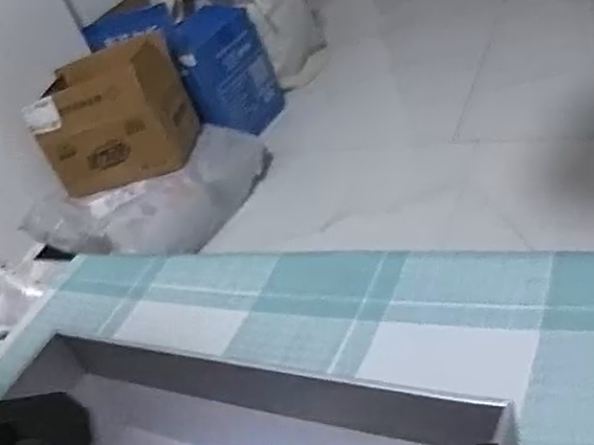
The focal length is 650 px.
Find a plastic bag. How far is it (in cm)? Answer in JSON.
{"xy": [161, 216], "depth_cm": 110.9}
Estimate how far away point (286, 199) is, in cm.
121.3
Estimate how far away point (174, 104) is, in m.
1.186
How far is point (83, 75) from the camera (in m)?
1.173
